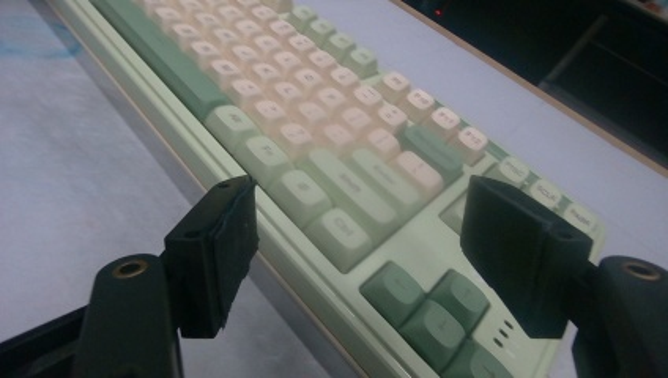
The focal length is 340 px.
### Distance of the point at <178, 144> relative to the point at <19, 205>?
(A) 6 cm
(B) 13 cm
A

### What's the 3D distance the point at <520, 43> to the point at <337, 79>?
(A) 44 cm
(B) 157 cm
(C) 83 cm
B

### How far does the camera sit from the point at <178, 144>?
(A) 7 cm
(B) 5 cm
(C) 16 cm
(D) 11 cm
C

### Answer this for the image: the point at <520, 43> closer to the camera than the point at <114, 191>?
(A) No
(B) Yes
A

